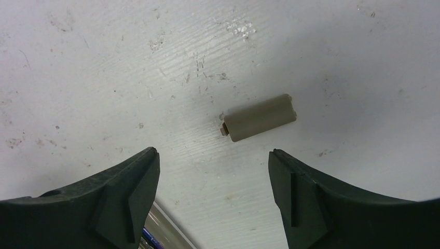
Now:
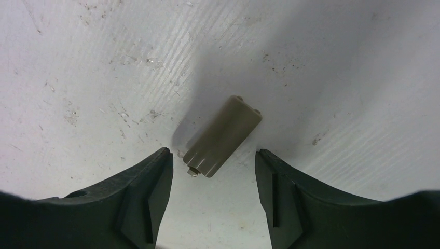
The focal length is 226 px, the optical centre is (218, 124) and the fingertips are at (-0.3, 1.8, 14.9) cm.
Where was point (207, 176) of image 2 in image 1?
[232, 140]
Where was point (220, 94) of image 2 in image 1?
[280, 89]
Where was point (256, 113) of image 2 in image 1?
[294, 114]
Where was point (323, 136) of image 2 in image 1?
[328, 153]
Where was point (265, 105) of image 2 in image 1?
[303, 112]
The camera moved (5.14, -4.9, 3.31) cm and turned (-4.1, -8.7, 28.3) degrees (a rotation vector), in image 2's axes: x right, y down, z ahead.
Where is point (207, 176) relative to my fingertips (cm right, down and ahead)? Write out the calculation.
Same point in image 1: (232, 140)
Lens distortion: small
With the camera's turn undone = (232, 140) rotated by (4.1, 8.7, -28.3) degrees = (268, 107)
Disparity in y = 107 - 176 = -69 px
Pixels from centre = 107 - 124 = -17 px
Depth = (focal length * move down - pixels from centre * move ahead) / disparity = (226 * (-4.9) - (-17) * 3.31) / (-69) = (-1107.4 - (-56.27)) / (-69) = -1051.13 / (-69) = 15.2 cm
Right of the camera = (x - centre x) * depth / focal length = (207 - 218) * 15.2 / 226 = -0.7 cm
Down from the camera = (y - centre y) * depth / focal length = (176 - 124) * 15.2 / 226 = 3.5 cm
From the fingertips = (right, down, depth) - fingertips = (-0.7, 3.5, 15.2) - (-0.3, 1.8, 14.9) = (-0.4, 1.7, 0.3) cm
Between the fingers? maybe
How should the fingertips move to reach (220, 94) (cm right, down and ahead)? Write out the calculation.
Same point in image 1: (280, 89)
Lens distortion: small
With the camera's turn undone = (280, 89) rotated by (4.1, 8.7, -28.3) degrees = (289, 35)
Disparity in x = 289 - 220 = 69 px
Pixels from centre = 289 - 218 = 71 px
Depth = (focal length * move right - pixels from centre * move ahead) / disparity = (226 * 5.14 - 71 * 3.31) / 69 = (1161.64 - 235.01) / 69 = 926.63 / 69 = 13.4 cm
Right of the camera = (x - centre x) * depth / focal length = (220 - 218) * 13.4 / 226 = 0.1 cm
Down from the camera = (y - centre y) * depth / focal length = (94 - 124) * 13.4 / 226 = -1.8 cm
From the fingertips = (right, down, depth) - fingertips = (0.1, -1.8, 13.4) - (-0.3, 1.8, 14.9) = (0.4, -3.6, -1.5) cm
Between the fingers? no
